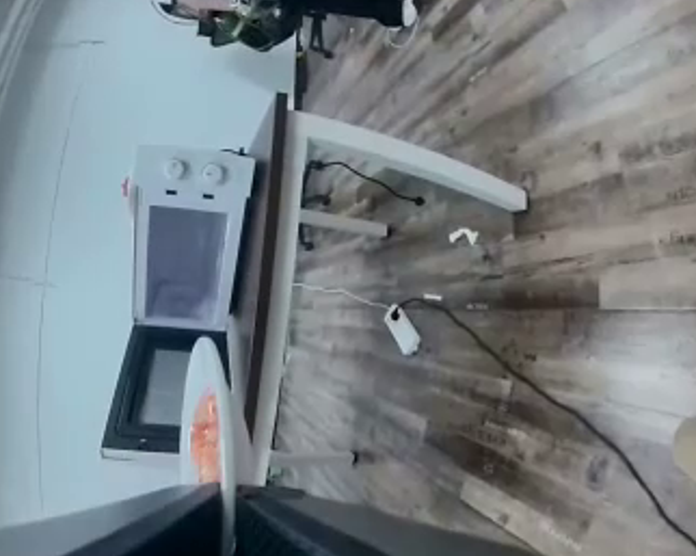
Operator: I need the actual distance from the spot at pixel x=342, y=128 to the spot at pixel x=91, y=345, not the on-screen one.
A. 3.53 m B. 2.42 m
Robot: B. 2.42 m
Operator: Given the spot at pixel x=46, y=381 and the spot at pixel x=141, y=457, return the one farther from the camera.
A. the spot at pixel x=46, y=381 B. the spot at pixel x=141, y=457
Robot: A. the spot at pixel x=46, y=381
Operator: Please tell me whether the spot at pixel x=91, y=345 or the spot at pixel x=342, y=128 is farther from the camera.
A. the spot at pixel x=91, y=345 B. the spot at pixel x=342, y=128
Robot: A. the spot at pixel x=91, y=345
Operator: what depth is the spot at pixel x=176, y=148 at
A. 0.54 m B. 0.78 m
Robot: A. 0.54 m
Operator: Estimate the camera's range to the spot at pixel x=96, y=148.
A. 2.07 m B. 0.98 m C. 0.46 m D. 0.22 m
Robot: A. 2.07 m
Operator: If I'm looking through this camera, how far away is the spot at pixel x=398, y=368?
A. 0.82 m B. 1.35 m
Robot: B. 1.35 m
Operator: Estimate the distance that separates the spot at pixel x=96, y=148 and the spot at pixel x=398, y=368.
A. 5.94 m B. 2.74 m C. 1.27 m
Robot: B. 2.74 m
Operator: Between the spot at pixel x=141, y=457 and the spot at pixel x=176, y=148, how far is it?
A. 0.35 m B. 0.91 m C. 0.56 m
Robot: C. 0.56 m
